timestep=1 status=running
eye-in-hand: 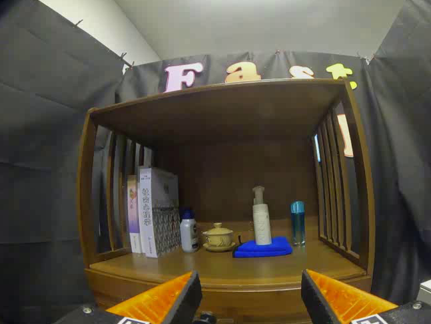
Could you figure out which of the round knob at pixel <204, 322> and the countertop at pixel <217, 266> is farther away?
the countertop
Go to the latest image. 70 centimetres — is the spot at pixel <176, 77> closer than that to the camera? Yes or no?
no
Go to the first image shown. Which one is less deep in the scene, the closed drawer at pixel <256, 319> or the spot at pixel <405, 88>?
the closed drawer at pixel <256, 319>
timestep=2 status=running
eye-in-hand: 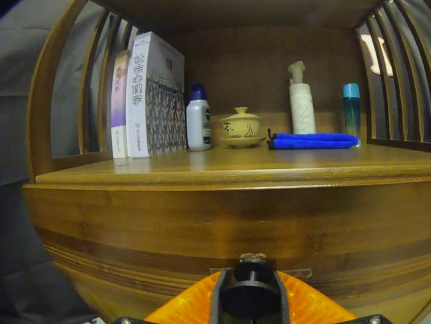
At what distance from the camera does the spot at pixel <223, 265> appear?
around 16 centimetres
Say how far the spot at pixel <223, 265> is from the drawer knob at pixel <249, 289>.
around 4 centimetres
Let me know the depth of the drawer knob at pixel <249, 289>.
around 11 centimetres
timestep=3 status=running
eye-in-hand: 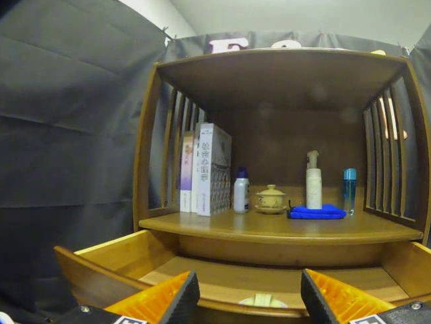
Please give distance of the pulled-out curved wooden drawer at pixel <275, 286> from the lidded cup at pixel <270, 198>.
around 26 centimetres
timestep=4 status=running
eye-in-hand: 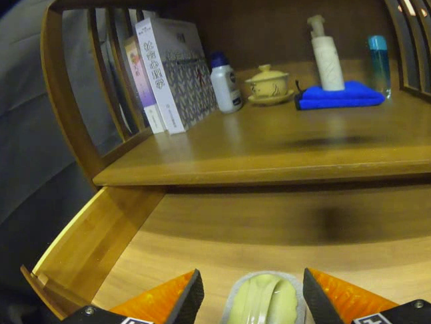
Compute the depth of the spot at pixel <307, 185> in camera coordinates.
around 29 centimetres
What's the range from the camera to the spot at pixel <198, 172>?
around 21 centimetres
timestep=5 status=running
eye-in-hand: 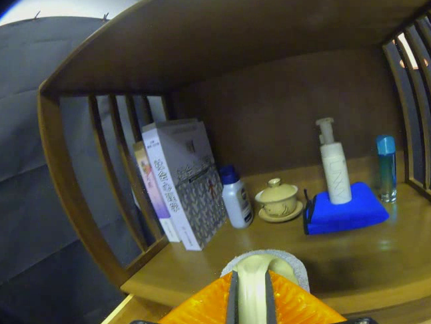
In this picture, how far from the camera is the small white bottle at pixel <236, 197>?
around 38 centimetres
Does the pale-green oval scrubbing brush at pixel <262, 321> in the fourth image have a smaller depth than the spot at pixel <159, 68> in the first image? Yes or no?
yes
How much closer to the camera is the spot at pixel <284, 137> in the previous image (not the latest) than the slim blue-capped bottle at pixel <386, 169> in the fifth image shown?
7 centimetres
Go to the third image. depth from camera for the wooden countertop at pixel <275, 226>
around 39 centimetres
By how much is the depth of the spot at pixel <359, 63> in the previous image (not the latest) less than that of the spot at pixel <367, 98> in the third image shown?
12 centimetres
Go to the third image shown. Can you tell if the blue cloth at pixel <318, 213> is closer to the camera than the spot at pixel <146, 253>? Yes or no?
no
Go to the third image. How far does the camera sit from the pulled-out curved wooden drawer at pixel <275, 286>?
around 30 centimetres
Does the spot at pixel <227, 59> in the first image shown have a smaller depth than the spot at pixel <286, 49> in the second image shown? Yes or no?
no
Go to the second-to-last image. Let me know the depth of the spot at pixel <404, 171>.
around 13 centimetres
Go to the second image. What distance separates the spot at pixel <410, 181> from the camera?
around 12 centimetres
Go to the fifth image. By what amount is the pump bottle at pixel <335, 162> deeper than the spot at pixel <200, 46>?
around 5 centimetres
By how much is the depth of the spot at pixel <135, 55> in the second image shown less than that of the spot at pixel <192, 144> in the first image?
42 centimetres
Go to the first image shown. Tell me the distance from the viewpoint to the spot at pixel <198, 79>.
around 142 centimetres
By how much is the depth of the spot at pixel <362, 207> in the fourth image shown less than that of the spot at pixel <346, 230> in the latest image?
6 centimetres
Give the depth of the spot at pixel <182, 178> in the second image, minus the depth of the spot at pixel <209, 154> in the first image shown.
-57 centimetres
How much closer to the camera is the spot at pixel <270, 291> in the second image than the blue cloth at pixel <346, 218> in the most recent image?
17 centimetres
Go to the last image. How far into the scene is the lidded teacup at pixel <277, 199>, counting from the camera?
around 35 centimetres
